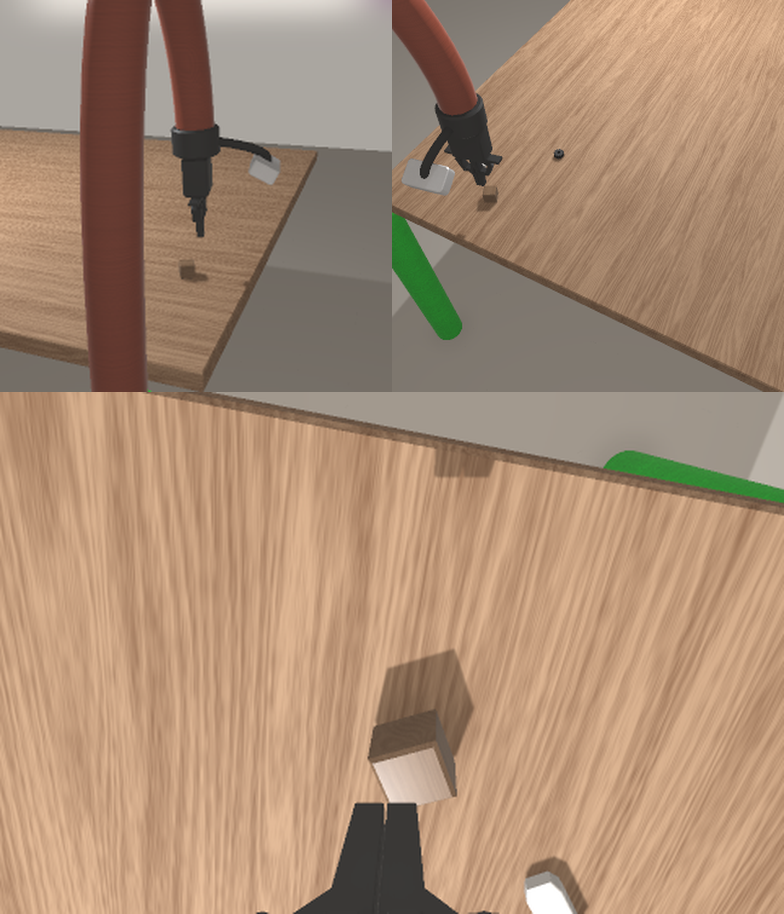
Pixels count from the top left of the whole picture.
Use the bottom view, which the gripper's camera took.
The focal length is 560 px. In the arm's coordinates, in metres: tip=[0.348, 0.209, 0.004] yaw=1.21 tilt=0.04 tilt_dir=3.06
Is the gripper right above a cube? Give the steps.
Cube: at (414, 759)
Going straight down, the gripper lands at: (400, 688)
Gap right in the picture ≈ 0.005 m
Gap up in the picture ≈ -0.014 m
Picture right, in the arm's axes = (cos(yaw), sin(yaw)) = (cos(1.21), sin(1.21)) = (0.353, 0.936)
Picture up, in the arm's axes = (-sin(yaw), cos(yaw)) = (-0.936, 0.353)
Move = gap right × picture right + gap up × picture up = 0.005 × (0.353, 0.936) + (-0.014) × (-0.936, 0.353) = (0.015, 0.000) m
Goal = tip + move = (0.348, 0.209) + (0.015, 0.000) = (0.363, 0.209) m
Distance to move = √(0.015² + 0.000²) = 0.015 m
Lined up (within 0.02 m)? 0.015 < 0.02, so yes
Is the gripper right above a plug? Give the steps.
Plug: at (555, 913)
Going straight down, the gripper lands at: (400, 688)
Gap right in the picture ≈ 0.063 m
Gap up in the picture ≈ -0.102 m
Picture right, in the arm's axes = (cos(yaw), sin(yaw)) = (cos(1.21), sin(1.21)) = (0.353, 0.936)
Picture up, in the arm's axes = (-sin(yaw), cos(yaw)) = (-0.936, 0.353)
Move = gap right × picture right + gap up × picture up = 0.063 × (0.353, 0.936) + (-0.102) × (-0.936, 0.353) = (0.118, 0.023) m
Goal = tip + move = (0.348, 0.209) + (0.118, 0.023) = (0.466, 0.232) m
Distance to move = √(0.118² + 0.023²) = 0.120 m
Lined up (within 0.02 m)? 0.120 ≥ 0.02, so no
